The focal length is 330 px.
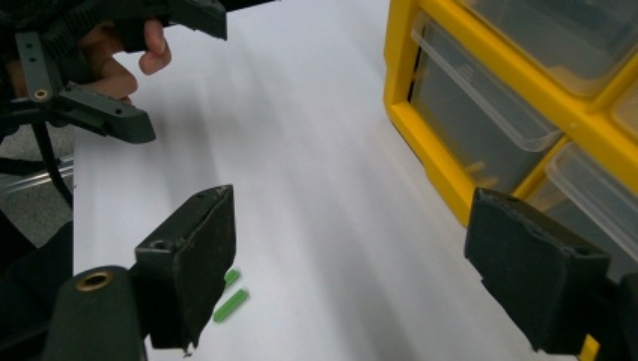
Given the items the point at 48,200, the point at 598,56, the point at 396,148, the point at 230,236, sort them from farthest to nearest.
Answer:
1. the point at 48,200
2. the point at 396,148
3. the point at 598,56
4. the point at 230,236

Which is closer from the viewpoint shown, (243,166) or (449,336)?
(449,336)

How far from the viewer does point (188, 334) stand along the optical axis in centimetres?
6.8

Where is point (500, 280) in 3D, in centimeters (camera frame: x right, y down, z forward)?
(4.6, 2.5, 8.2)

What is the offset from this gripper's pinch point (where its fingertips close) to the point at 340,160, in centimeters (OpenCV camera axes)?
(1.0, -2.3, 16.5)

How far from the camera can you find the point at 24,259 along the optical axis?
0.340 metres

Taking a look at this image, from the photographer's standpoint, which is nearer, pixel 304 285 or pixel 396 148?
pixel 304 285

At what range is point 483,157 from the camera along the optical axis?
0.209m

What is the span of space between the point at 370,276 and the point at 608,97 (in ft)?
0.517

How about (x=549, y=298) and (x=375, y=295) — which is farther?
(x=375, y=295)

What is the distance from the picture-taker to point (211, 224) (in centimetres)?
7.9

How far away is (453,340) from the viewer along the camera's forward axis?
19.8 centimetres

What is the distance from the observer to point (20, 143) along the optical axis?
1.167m

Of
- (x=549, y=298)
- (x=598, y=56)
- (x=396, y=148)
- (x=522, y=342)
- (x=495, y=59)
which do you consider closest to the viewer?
(x=549, y=298)

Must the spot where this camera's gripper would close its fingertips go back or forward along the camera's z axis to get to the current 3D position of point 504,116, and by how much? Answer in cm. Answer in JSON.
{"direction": "forward", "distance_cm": 5.1}

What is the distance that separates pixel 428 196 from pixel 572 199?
4.52 inches

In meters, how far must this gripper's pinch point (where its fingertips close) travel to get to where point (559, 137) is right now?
0.109

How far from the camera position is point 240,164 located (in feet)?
0.923

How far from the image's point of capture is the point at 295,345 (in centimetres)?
20.3

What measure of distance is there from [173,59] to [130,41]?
152 millimetres

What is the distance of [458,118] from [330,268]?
134 millimetres

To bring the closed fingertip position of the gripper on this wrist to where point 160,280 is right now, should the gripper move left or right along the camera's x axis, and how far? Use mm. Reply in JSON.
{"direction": "left", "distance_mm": 40}

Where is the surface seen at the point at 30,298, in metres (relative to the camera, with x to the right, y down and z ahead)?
(-0.268, 0.110, 0.303)

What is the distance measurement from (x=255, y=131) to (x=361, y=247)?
5.70 inches

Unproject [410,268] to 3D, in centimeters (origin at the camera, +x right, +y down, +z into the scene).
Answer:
(6.2, 6.0, 22.4)

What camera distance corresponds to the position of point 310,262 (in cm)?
23.1

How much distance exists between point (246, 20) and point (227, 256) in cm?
38.2
